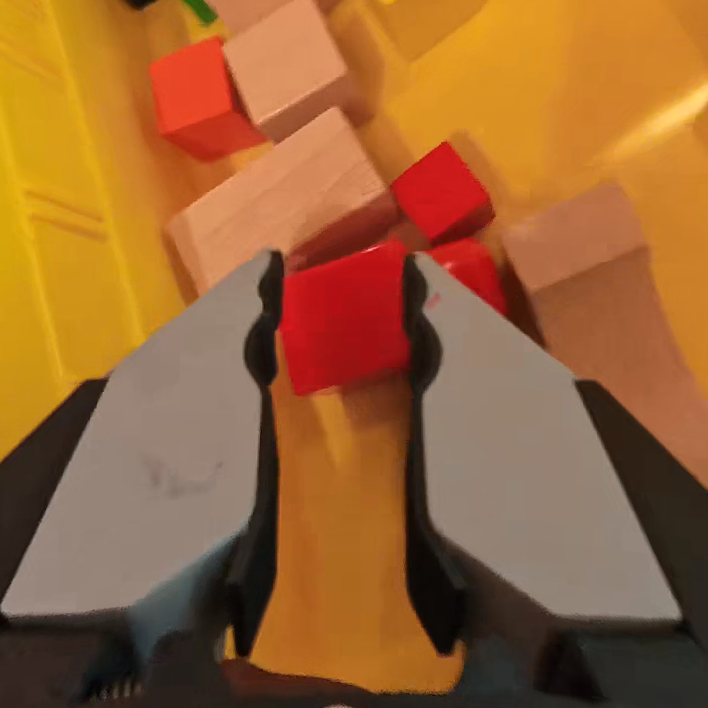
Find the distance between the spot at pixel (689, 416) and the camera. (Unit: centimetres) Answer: It's roughly 14.6 cm from the lens.
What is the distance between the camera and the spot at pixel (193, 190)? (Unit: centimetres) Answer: It's roughly 20.4 cm from the lens.
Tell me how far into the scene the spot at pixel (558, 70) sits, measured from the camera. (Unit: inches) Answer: The camera is 6.9 in from the spot at pixel (558, 70).
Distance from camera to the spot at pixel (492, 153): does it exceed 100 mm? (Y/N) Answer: Y.
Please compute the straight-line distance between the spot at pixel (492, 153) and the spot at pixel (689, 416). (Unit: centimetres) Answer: It comes to 8.9 cm.
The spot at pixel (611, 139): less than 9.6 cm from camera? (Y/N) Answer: N.
